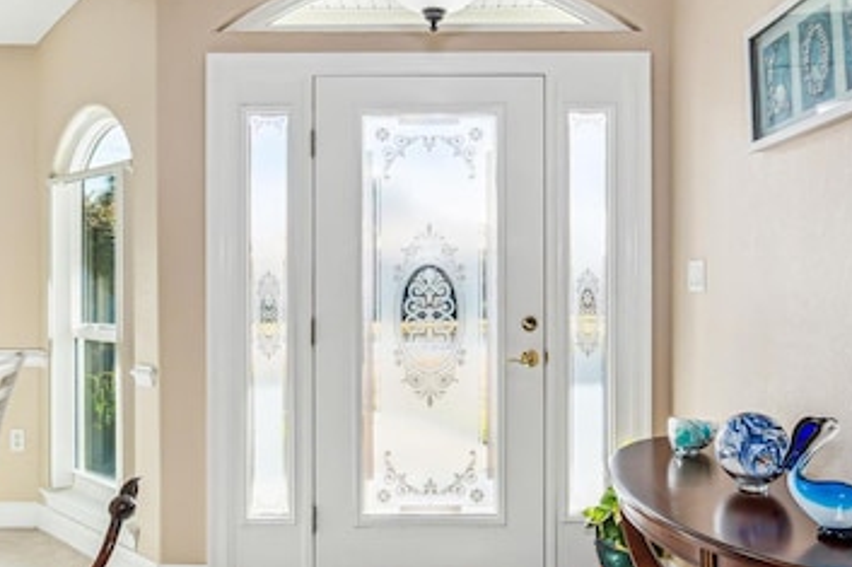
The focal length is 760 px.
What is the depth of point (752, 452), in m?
1.676
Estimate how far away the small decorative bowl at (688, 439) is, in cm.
208.4
